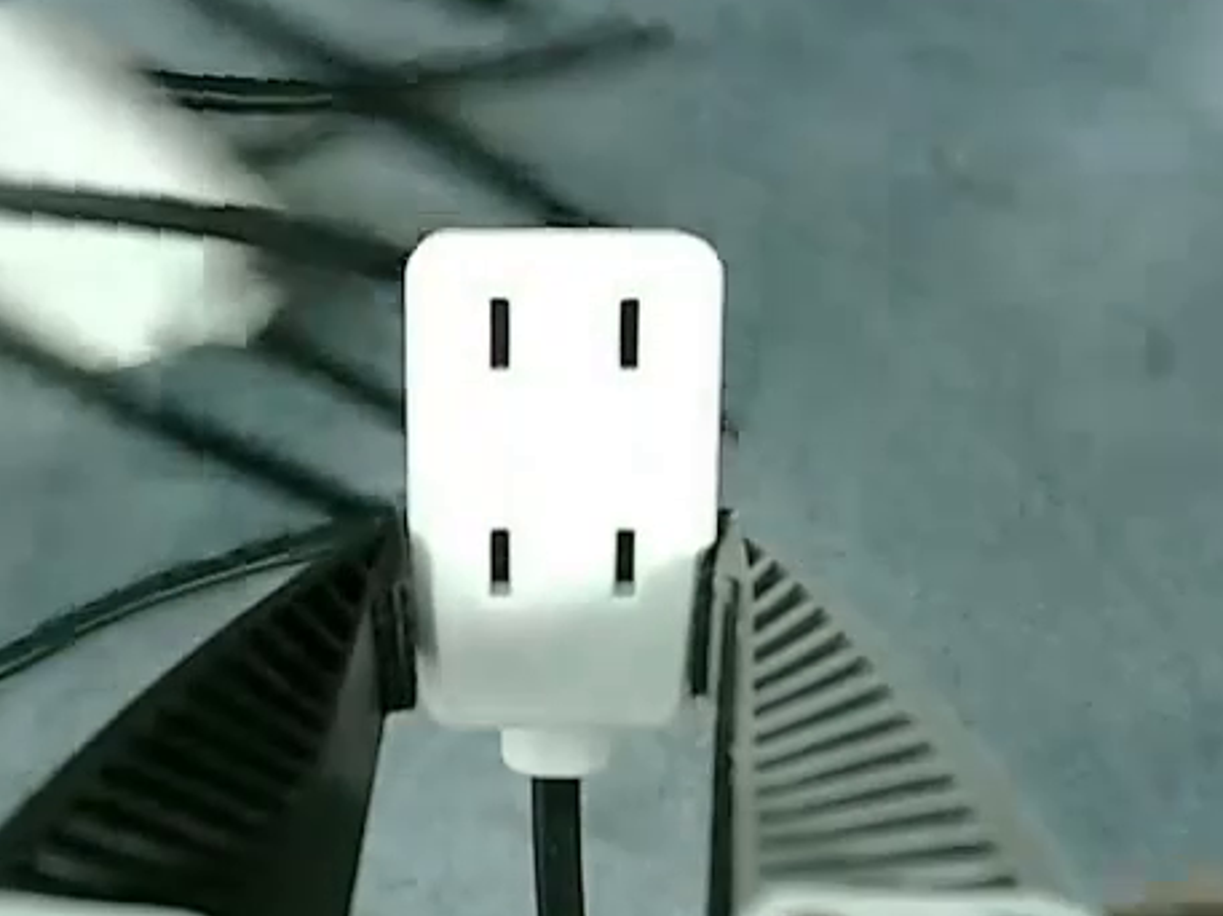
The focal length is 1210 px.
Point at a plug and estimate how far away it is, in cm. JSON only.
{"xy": [547, 563], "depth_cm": 12.5}
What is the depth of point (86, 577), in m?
0.22
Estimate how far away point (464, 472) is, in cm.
12.3
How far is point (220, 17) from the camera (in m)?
0.18
